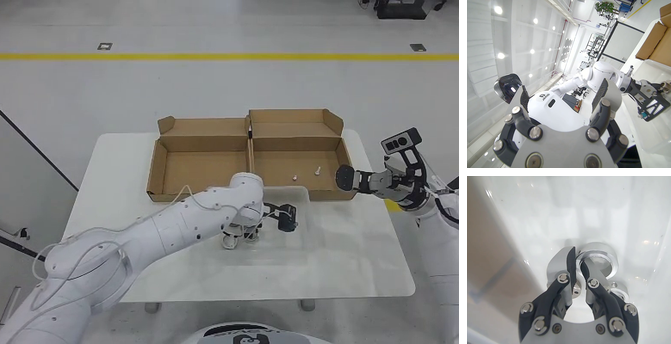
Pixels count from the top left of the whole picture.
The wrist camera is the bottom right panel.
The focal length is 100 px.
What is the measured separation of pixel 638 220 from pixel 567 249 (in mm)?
75

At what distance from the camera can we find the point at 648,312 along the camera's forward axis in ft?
0.569

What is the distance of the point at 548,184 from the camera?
0.087m

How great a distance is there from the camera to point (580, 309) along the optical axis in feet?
0.693

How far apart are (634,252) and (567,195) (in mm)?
91

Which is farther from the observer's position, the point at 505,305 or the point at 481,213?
the point at 505,305

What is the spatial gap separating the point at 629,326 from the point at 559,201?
11.2 cm

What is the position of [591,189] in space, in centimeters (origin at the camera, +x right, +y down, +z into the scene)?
(1.9, -5.9, 8.2)

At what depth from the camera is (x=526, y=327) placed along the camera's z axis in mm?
66

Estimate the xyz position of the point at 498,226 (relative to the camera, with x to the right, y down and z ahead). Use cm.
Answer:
(-8.1, -3.9, 12.1)

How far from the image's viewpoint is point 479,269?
104 millimetres

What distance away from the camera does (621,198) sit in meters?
0.080

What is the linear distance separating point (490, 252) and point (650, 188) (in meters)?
0.163

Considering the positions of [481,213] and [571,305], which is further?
[571,305]

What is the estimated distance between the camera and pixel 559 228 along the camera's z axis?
111 mm

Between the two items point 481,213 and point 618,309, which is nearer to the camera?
point 618,309

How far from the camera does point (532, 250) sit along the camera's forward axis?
0.451ft
